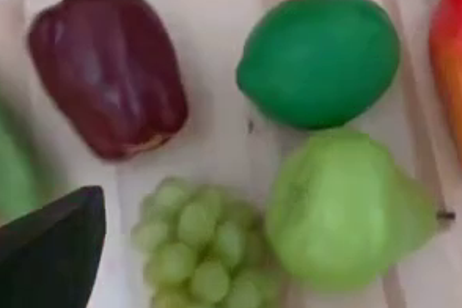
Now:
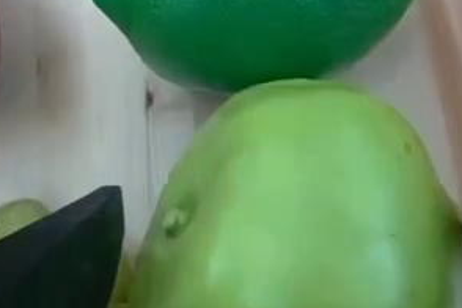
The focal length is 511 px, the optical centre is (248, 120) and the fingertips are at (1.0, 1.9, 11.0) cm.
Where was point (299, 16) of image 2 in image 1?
[339, 99]
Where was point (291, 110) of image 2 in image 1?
[342, 152]
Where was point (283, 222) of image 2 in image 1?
[340, 197]
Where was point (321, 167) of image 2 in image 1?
[353, 174]
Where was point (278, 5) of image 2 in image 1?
[330, 94]
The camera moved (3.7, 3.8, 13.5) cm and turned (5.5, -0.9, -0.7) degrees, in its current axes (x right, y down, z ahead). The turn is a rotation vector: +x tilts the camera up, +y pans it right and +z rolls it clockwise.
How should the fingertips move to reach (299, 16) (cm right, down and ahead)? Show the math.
Same point in image 1: (339, 99)
Lens distortion: small
Corrected for the turn = (339, 99) rotated by (-5.5, 0.9, 0.7) degrees = (347, 149)
Parallax in y = 149 - 16 = 133 px
Pixels from centre = 149 - 120 = 29 px
Depth = (focal length * move down - pixels from centre * move ahead) / parallax = (511 * 3.8 - 29 * 13.5) / 133 = (1941.8 - 391.5) / 133 = 1550.3 / 133 = 11.7 cm
Right of the camera = (x - centre x) * depth / focal length = (299 - 248) * 11.7 / 511 = 1.2 cm
Down from the camera = (y - centre y) * depth / focal length = (16 - 120) * 11.7 / 511 = -2.4 cm
From the fingertips = (right, down, depth) - fingertips = (1.2, -2.4, 11.7) - (1.0, 1.9, 11.0) = (0.2, -4.3, 0.7) cm
If I closed now, would that point be between the fingertips? no
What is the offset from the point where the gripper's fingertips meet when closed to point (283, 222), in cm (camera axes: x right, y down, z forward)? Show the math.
Same point in image 1: (340, 197)
Lens distortion: small
Corrected for the turn = (340, 197) rotated by (-5.5, 0.9, 0.7) degrees = (349, 250)
Parallax in x = 349 - 283 = 66 px
Pixels from centre = 349 - 248 = 101 px
Depth = (focal length * move right - pixels from centre * move ahead) / parallax = (511 * 3.7 - 101 * 13.5) / 66 = (1890.7 - 1363.5) / 66 = 527.2 / 66 = 8.0 cm
Right of the camera = (x - centre x) * depth / focal length = (283 - 248) * 8.0 / 511 = 0.5 cm
Down from the camera = (y - centre y) * depth / focal length = (222 - 120) * 8.0 / 511 = 1.6 cm
From the fingertips = (right, down, depth) - fingertips = (0.5, 1.6, 8.0) - (1.0, 1.9, 11.0) = (-0.5, -0.3, -3.0) cm
If I closed now, would that point be between the fingertips? maybe
